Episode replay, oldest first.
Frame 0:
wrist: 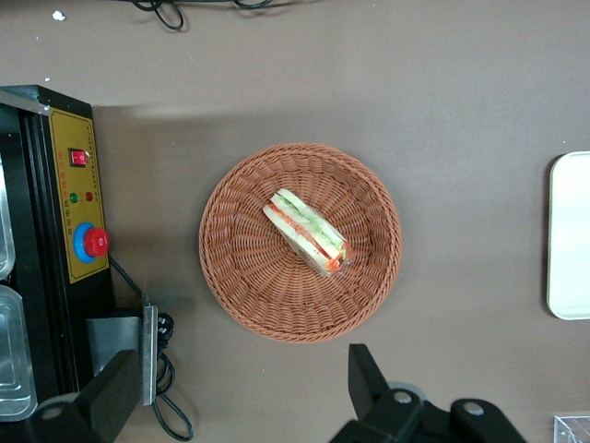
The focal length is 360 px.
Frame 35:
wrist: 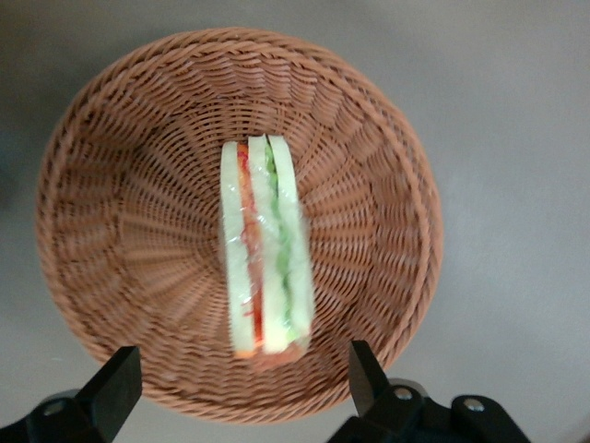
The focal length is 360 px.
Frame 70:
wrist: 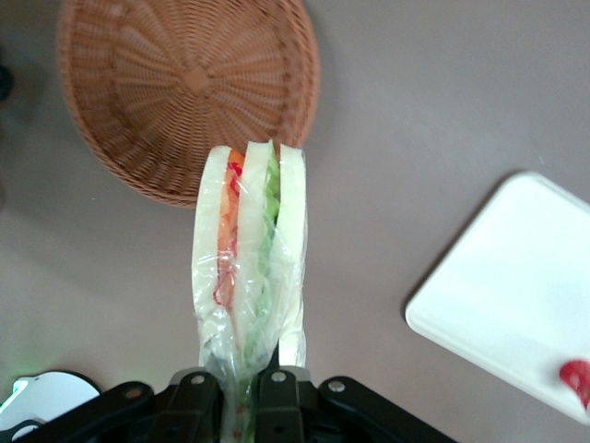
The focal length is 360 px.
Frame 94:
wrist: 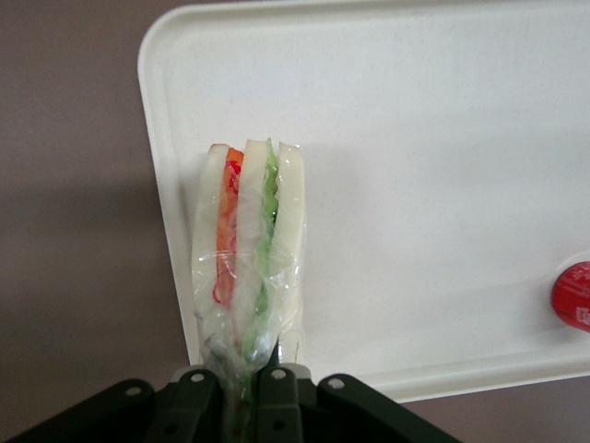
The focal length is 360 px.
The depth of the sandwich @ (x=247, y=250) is 12.8 centimetres.
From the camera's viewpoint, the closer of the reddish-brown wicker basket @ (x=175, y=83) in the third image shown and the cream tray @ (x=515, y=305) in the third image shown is the reddish-brown wicker basket.
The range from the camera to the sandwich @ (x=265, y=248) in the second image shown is 20.6 centimetres.
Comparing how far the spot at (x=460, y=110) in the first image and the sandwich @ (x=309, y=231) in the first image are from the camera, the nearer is the sandwich @ (x=309, y=231) in the first image.
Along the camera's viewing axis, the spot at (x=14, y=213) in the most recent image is 22.0 centimetres out.
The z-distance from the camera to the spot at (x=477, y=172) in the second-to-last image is 45.2 centimetres.
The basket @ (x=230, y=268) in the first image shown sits 55.7 centimetres from the camera.
